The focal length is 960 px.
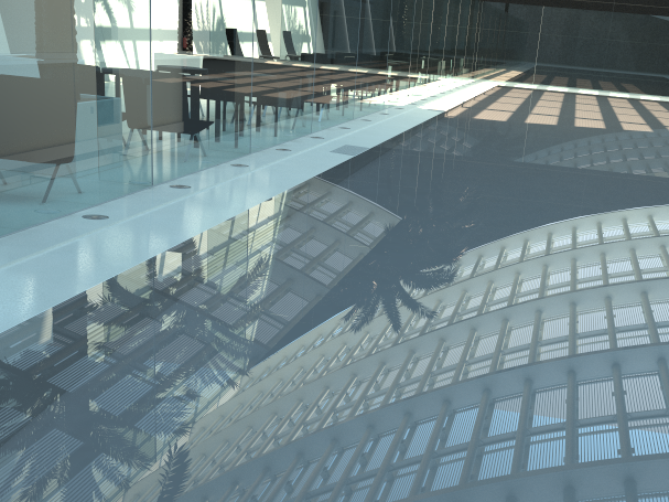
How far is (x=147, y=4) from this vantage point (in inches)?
340

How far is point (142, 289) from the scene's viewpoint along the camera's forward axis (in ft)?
19.0

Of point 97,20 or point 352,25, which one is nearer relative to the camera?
point 97,20

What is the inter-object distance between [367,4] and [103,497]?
15.0 m

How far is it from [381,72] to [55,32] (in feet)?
41.0

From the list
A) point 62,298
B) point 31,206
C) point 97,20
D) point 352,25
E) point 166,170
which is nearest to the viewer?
point 62,298

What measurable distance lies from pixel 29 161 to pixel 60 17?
41.7 inches

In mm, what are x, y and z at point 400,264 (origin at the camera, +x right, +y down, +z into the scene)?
(470, 98, 6917)

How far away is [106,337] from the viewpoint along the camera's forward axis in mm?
4866

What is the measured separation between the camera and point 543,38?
36.4m

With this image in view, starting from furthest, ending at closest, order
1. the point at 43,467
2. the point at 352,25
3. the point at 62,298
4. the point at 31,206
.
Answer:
the point at 352,25
the point at 31,206
the point at 62,298
the point at 43,467

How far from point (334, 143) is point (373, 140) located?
3.60ft

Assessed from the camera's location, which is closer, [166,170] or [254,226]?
[254,226]

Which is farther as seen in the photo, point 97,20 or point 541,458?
point 97,20

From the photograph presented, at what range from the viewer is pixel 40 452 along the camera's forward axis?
3495 mm

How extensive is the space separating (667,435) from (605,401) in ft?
1.39

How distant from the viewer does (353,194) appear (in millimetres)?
9742

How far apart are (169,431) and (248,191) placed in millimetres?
5762

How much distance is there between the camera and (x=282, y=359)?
4.71 meters

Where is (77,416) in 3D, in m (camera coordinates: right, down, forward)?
(-1.03, 0.66, 3.85)

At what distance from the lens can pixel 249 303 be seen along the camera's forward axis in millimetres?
5638

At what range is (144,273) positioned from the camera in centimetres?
617

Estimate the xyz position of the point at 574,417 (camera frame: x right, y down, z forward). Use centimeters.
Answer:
(107, 73, 419)
